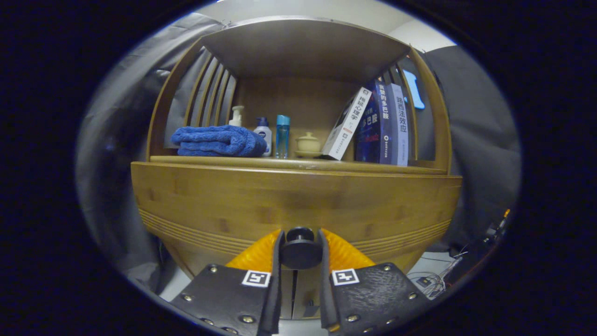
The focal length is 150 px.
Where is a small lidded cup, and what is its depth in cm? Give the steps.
Position in the image: (308, 143)
Opposite edges: (295, 145), (321, 145)
Size in pixels = 321 - 295 = 26 px
Real size ≈ 7.3 cm
Depth = focal length * real size / size in pixels = 150 * 7.3 / 26 = 42.1 cm
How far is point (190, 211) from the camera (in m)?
0.159
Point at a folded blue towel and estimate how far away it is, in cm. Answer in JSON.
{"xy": [217, 141], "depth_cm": 22.6}
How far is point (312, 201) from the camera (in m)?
0.166
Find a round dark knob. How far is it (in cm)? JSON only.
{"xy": [301, 249], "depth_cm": 11.1}
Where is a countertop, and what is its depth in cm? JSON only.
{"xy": [298, 164], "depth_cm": 16.7}
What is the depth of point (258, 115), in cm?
51.0
